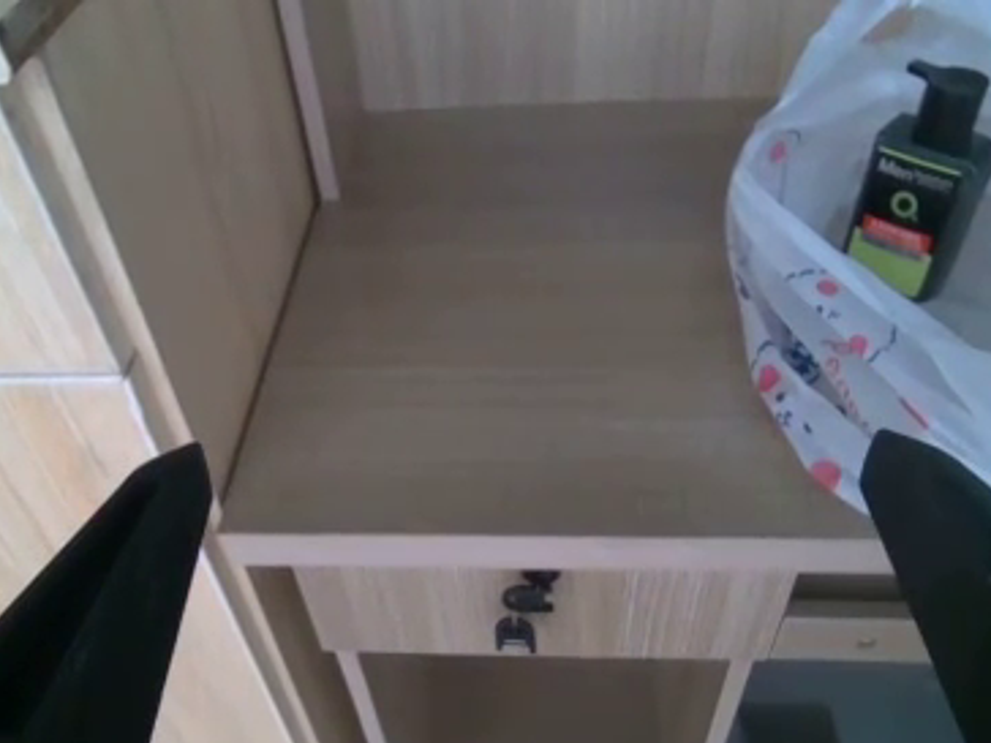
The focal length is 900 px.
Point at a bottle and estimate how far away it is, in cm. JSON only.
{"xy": [929, 167], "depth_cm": 48.1}
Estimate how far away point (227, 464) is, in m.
0.487
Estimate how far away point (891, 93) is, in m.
0.490
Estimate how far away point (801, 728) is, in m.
1.050
